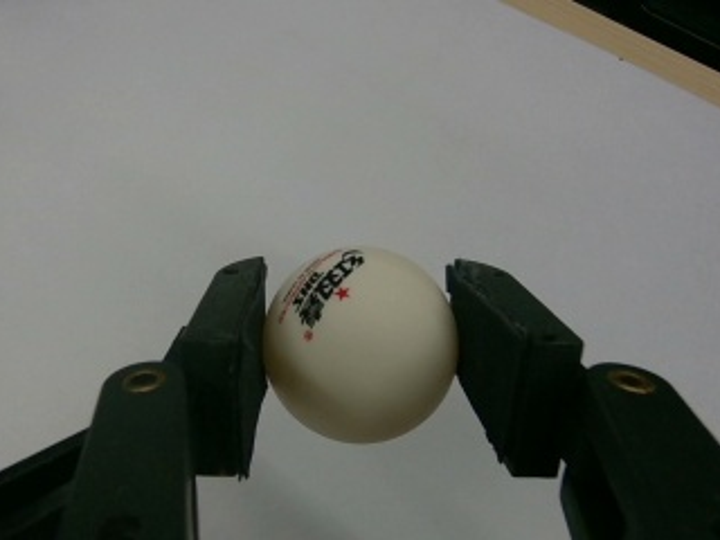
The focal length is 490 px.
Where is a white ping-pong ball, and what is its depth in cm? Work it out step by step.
Pixel: (361, 343)
Endpoints: (361, 248), (361, 442)
Apparent size = 442 - 248 = 194 px
True size ≈ 3.6 cm
Depth = focal length × true size / apparent size = 490 × 3.6 / 194 = 9.1 cm
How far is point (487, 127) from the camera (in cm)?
27.1
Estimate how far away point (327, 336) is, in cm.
8.5
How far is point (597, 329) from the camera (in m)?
0.213
